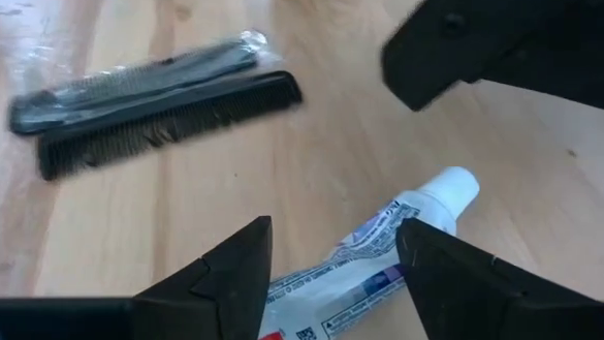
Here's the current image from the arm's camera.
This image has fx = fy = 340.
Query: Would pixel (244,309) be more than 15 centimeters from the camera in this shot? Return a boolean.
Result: False
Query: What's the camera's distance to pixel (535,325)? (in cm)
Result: It's roughly 5.2 centimeters from the lens.
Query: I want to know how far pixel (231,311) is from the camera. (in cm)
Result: About 6.6 centimeters from the camera.
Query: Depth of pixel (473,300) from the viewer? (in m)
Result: Maybe 0.067 meters.
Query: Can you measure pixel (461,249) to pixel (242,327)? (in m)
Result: Close to 0.054 meters.
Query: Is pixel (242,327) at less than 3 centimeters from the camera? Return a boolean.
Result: False
